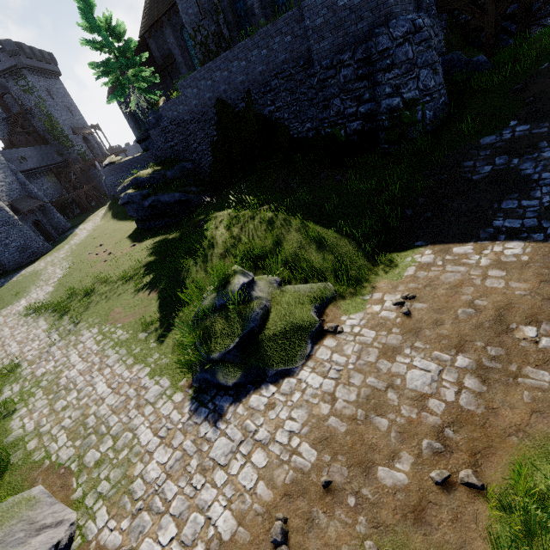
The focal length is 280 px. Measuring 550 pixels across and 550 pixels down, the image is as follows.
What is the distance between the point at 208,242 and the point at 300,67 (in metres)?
9.35

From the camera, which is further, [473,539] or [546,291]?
[546,291]

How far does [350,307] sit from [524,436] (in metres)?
3.97

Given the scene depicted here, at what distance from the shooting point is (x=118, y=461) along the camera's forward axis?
5.80 meters

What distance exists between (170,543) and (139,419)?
9.27 feet

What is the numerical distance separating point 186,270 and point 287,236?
476 cm

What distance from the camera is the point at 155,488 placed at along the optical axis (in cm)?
508

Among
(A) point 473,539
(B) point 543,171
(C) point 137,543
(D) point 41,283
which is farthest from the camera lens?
(D) point 41,283

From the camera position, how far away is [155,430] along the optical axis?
20.1 feet

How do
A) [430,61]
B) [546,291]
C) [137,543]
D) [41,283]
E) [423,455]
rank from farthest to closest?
1. [41,283]
2. [430,61]
3. [546,291]
4. [137,543]
5. [423,455]

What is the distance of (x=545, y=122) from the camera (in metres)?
8.09

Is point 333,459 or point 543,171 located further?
point 543,171

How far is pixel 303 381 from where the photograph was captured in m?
5.92

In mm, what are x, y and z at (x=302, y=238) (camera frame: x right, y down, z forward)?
(1018, -1331, 10023)

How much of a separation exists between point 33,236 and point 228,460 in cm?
3264

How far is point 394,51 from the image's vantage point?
1020 cm

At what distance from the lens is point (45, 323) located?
42.8 ft

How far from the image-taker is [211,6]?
18.3 meters

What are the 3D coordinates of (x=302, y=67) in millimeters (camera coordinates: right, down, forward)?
(1315, -9770, 12945)

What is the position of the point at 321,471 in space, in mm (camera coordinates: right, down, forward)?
(758, 3180, 4453)

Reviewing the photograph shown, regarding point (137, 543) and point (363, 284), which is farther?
point (363, 284)

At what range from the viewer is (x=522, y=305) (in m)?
5.27

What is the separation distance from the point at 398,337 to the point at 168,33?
3225 centimetres
